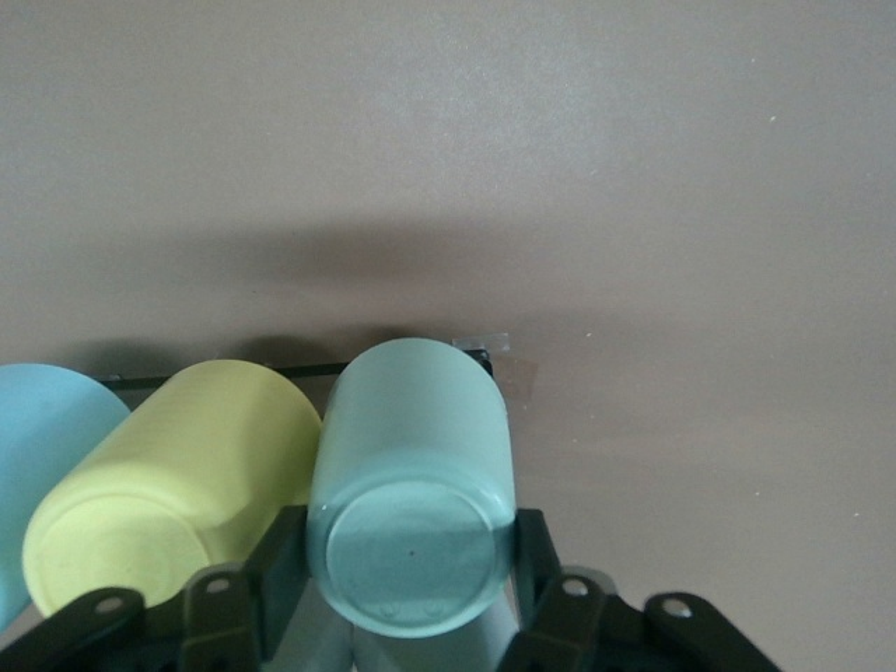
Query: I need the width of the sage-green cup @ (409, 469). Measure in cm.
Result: ~5.5 centimeters
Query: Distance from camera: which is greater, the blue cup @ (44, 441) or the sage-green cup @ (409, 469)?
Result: the blue cup
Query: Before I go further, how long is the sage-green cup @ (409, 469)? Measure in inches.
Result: ~3.9 inches
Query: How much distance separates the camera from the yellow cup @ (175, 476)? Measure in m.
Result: ~0.142 meters
